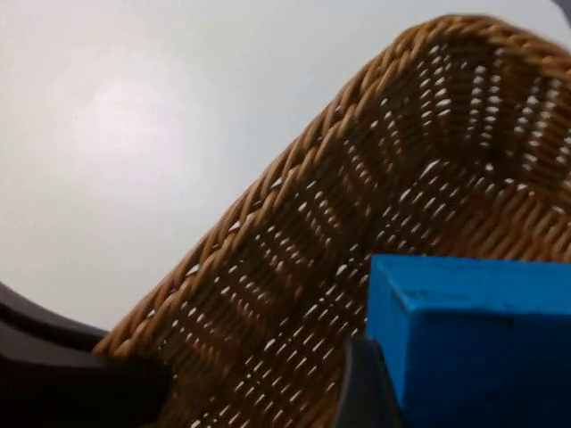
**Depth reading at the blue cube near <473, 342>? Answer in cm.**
Around 9.2 cm.

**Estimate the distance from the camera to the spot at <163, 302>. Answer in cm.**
Maybe 20.6 cm.

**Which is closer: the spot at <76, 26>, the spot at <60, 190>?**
Looks like the spot at <60, 190>.

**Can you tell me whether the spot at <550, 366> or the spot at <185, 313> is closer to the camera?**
That would be the spot at <550, 366>.

